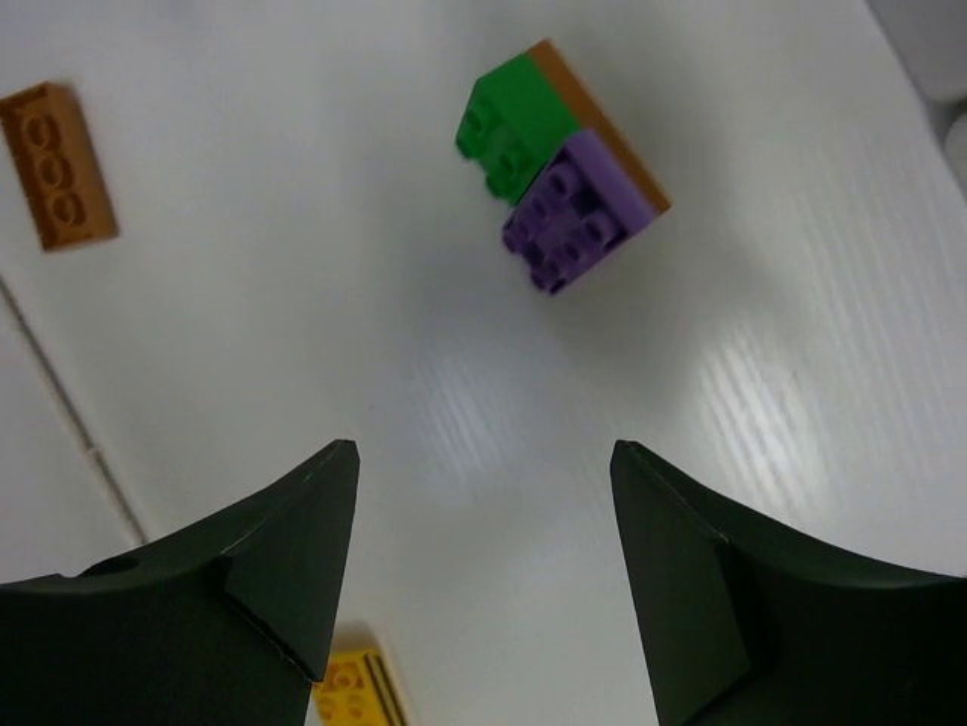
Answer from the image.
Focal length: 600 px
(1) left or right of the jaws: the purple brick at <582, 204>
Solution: right
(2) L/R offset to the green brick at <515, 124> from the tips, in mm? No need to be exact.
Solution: 10 right
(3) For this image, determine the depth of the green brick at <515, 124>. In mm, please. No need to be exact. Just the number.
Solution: 171
